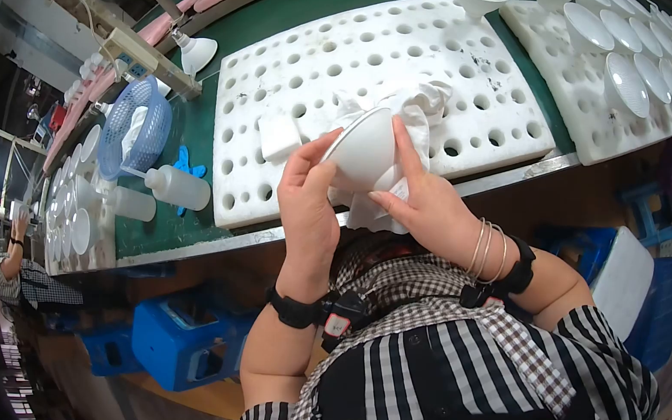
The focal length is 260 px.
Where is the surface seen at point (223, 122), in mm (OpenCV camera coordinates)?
(-208, -156, 432)

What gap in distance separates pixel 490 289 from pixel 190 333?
89.6 centimetres

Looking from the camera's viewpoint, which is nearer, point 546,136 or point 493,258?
point 493,258

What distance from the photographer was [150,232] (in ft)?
1.62

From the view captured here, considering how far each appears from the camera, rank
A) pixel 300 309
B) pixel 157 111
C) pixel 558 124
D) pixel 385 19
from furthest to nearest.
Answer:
pixel 157 111, pixel 385 19, pixel 558 124, pixel 300 309

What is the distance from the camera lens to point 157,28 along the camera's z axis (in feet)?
1.69

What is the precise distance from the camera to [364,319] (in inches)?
14.61

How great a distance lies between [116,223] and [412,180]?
751 millimetres

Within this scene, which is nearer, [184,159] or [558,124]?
[558,124]

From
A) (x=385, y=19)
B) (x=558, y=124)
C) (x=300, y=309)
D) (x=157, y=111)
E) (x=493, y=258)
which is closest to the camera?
(x=493, y=258)

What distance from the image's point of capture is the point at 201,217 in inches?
18.07

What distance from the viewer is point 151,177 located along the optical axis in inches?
13.48

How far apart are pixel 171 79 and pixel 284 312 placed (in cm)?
52.2

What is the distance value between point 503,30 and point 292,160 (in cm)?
49.6

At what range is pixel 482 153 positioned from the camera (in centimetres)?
31.5

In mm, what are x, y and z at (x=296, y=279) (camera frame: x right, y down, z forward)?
(-40, 69, 256)

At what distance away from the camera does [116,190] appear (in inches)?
16.06

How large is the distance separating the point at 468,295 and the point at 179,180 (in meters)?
0.45

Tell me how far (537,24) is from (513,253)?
1.504 feet

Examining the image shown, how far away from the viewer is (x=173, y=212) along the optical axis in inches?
18.87

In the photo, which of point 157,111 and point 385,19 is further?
point 157,111

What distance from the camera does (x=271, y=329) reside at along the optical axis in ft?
0.91

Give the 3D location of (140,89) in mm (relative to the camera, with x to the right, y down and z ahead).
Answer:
(-547, -318, 524)
